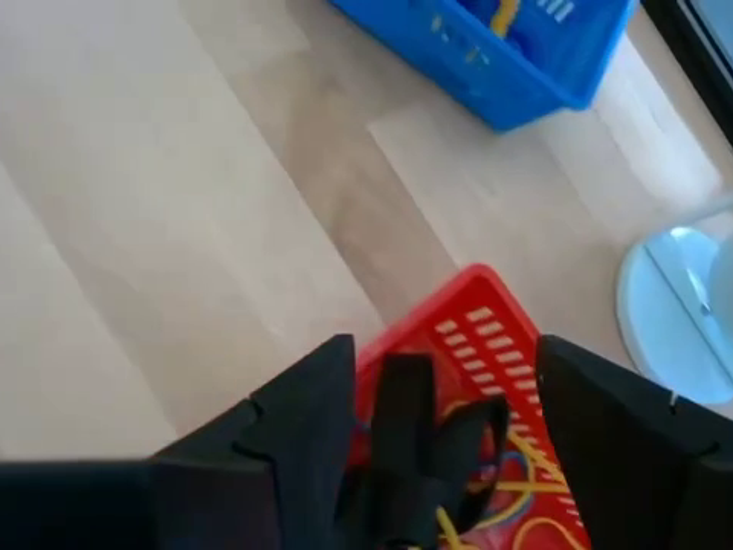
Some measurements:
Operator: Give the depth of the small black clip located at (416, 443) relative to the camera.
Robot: That's 0.182 metres.
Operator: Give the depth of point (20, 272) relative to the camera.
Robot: That's 0.190 metres.
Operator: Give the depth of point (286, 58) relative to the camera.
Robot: That's 0.240 metres.
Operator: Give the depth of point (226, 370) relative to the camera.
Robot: That's 0.203 metres.
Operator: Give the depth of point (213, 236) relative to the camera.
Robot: That's 0.212 metres.
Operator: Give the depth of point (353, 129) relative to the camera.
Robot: That's 0.243 metres.
